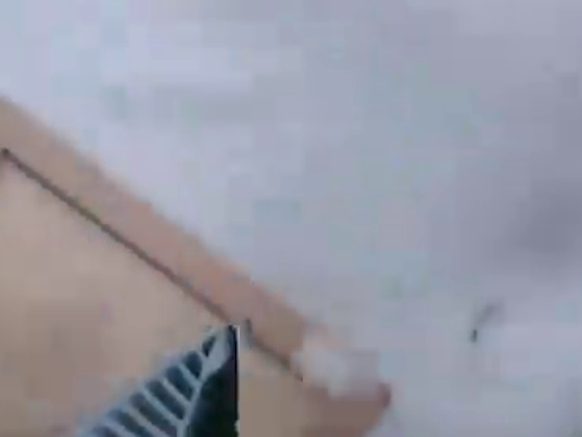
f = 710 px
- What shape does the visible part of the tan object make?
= It looks roughly like a triangle, with a straight slanted edge running down to a corner.
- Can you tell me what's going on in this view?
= A flat tan object with a dark line running along its edge enters from the left, over a pale, whitish-grey background. A ridged, dark grey-blue finger of the gripper pokes up from the bottom, and there is a whitish patch near the tan object's tip. A small dark mark sits off to the right.
- Tell me how far it is between the spot at (204, 30) and the wooden tray located at (11, 303). (in cm) A rough figure will do. Digits only.
= 8
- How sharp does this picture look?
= Blurry and pixelated
